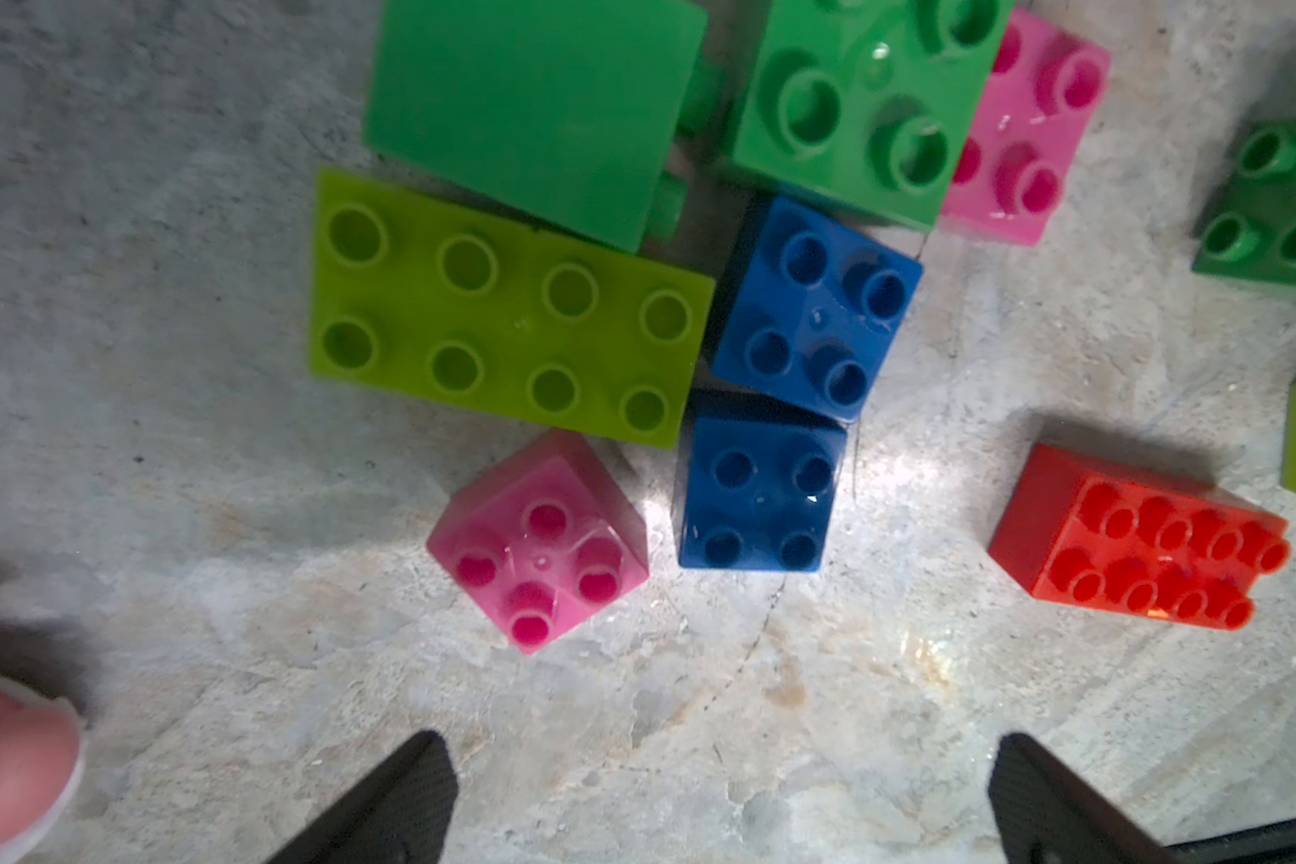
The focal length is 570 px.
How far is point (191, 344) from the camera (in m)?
0.11
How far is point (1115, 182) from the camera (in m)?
0.13
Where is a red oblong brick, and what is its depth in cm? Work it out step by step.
Pixel: (1137, 542)
Edge pixels: (1005, 509), (1259, 578)
Span in pixels = √((1259 − 1005)² + (578 − 509)²) = 263 px
Physical span ≈ 6.9 cm
Distance from the camera = focal length × physical span / span in pixels = 570 × 6.9 / 263 = 15.0 cm
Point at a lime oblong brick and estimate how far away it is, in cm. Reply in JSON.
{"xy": [509, 319], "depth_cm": 9.6}
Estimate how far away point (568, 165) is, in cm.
8.0
